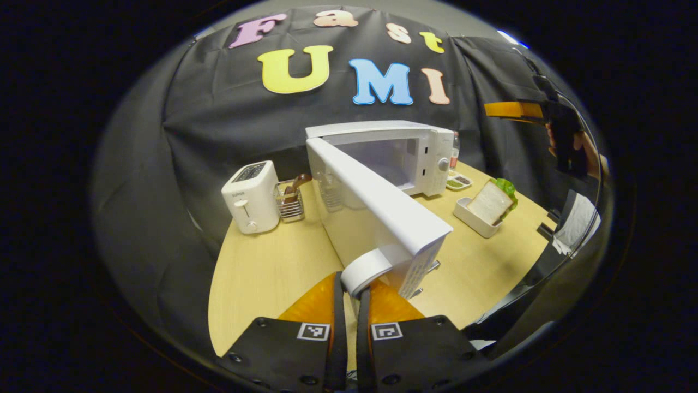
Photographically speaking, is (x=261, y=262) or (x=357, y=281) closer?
(x=357, y=281)

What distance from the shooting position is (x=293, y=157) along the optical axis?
2.362ft

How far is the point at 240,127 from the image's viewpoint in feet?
1.83

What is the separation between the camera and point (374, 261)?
0.12m

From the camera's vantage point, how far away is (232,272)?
13.03 inches

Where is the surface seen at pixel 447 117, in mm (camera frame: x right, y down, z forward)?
(640, -614, 874)

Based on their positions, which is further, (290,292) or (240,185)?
(240,185)

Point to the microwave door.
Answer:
[376,210]

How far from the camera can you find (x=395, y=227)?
10.1 cm

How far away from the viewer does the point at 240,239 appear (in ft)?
1.46

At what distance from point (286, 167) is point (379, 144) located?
42.1 centimetres

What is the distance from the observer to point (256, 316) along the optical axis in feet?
0.77

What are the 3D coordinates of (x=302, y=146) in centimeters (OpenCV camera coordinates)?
(-20.3, -27.2, 71.3)

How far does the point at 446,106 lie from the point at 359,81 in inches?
23.60

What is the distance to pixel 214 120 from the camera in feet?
1.58

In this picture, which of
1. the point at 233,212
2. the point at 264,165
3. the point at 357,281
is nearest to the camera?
the point at 357,281

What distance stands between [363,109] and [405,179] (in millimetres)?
451

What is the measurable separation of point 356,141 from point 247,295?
0.48 metres

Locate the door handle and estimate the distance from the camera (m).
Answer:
(366, 268), 0.115 m
